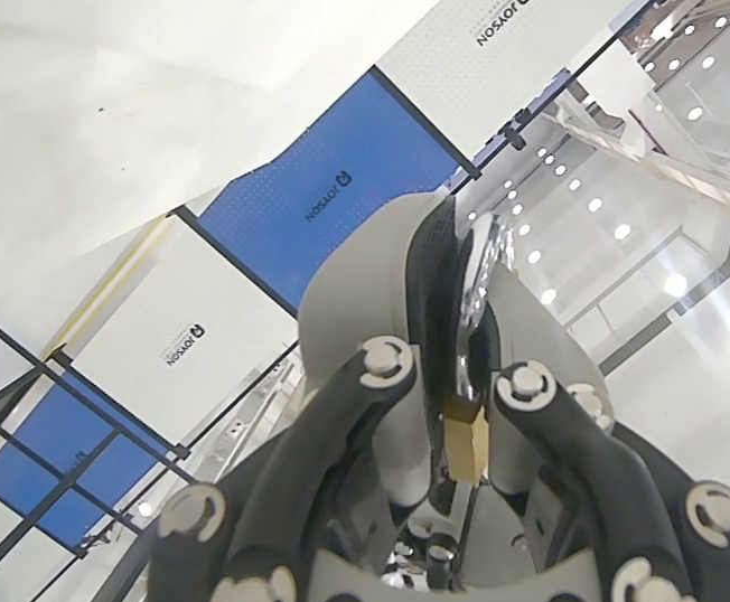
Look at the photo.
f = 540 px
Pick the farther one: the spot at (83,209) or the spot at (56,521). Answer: The spot at (56,521).
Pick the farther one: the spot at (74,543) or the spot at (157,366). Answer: The spot at (74,543).
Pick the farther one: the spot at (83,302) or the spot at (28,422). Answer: The spot at (28,422).
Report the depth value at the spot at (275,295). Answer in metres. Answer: Approx. 4.02 m.
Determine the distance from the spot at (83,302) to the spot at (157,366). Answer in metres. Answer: Approx. 0.85 m.
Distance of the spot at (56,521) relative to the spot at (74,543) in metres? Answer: Approx. 0.37 m.
